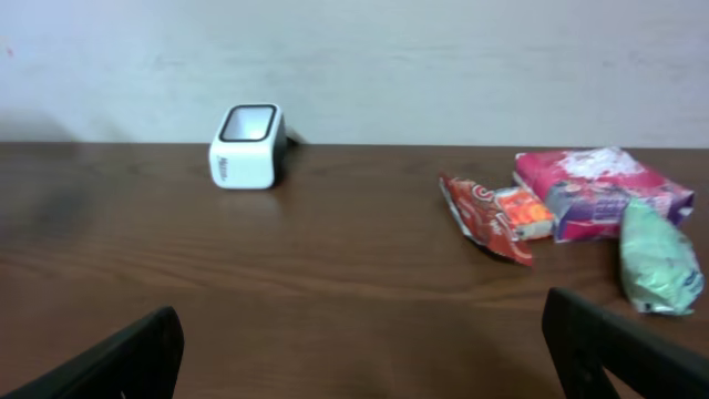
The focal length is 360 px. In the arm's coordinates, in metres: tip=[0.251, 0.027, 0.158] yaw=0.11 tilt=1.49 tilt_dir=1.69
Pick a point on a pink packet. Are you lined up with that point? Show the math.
Pink packet: at (599, 191)
Spot straight below the gripper: below the image
Offset right in the image ~ 0.244 m
Offset up in the image ~ 0.252 m
Image right, in the arm's axes = (cos(yaw), sin(yaw)) = (cos(0.11), sin(0.11)) = (0.994, 0.110)
Image up, in the arm's axes = (-sin(yaw), cos(yaw)) = (-0.110, 0.994)
Move = offset right * image right + offset up * image up = 0.244 * (0.994, 0.110) + 0.252 * (-0.110, 0.994) = (0.215, 0.277) m
Target = tip + move = (0.251, 0.027) + (0.215, 0.277) = (0.466, 0.304) m
Length of the move = sqrt(0.215**2 + 0.277**2) = 0.351 m
Lined up (within 0.02 m)? 0.351 >= 0.02, so no
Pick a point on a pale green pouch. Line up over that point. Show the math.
Pale green pouch: at (658, 257)
Spot straight below the gripper: below the image
Offset right in the image ~ 0.240 m
Offset up in the image ~ 0.161 m
Image right, in the arm's axes = (cos(yaw), sin(yaw)) = (cos(0.11), sin(0.11)) = (0.994, 0.110)
Image up, in the arm's axes = (-sin(yaw), cos(yaw)) = (-0.110, 0.994)
Move = offset right * image right + offset up * image up = 0.240 * (0.994, 0.110) + 0.161 * (-0.110, 0.994) = (0.221, 0.186) m
Target = tip + move = (0.251, 0.027) + (0.221, 0.186) = (0.472, 0.213) m
Length of the move = sqrt(0.221**2 + 0.186**2) = 0.289 m
Lined up before moving (within 0.02 m)? 0.289 >= 0.02, so no
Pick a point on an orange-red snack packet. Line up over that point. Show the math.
Orange-red snack packet: at (486, 217)
Spot straight below the gripper: below the image
Offset right in the image ~ 0.131 m
Offset up in the image ~ 0.243 m
Image right, in the arm's axes = (cos(yaw), sin(yaw)) = (cos(0.11), sin(0.11)) = (0.994, 0.110)
Image up, in the arm's axes = (-sin(yaw), cos(yaw)) = (-0.110, 0.994)
Move = offset right * image right + offset up * image up = 0.131 * (0.994, 0.110) + 0.243 * (-0.110, 0.994) = (0.103, 0.256) m
Target = tip + move = (0.251, 0.027) + (0.103, 0.256) = (0.354, 0.283) m
Length of the move = sqrt(0.103**2 + 0.256**2) = 0.276 m
Lined up before moving (within 0.02 m)? 0.276 >= 0.02, so no
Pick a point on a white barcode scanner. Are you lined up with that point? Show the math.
White barcode scanner: at (246, 146)
Spot straight below the gripper: below the image
Offset right in the image ~ -0.141 m
Offset up in the image ~ 0.372 m
Image right, in the arm's axes = (cos(yaw), sin(yaw)) = (cos(0.11), sin(0.11)) = (0.994, 0.110)
Image up, in the arm's axes = (-sin(yaw), cos(yaw)) = (-0.110, 0.994)
Move = offset right * image right + offset up * image up = -0.141 * (0.994, 0.110) + 0.372 * (-0.110, 0.994) = (-0.181, 0.354) m
Target = tip + move = (0.251, 0.027) + (-0.181, 0.354) = (0.070, 0.381) m
Length of the move = sqrt((-0.181)**2 + 0.354**2) = 0.398 m
Lined up (within 0.02 m)? 0.398 >= 0.02, so no
